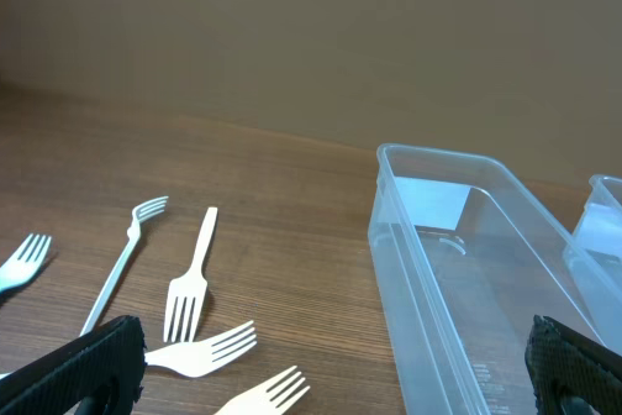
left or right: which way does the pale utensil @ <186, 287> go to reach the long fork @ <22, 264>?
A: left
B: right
A
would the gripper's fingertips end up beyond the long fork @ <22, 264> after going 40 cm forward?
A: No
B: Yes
B
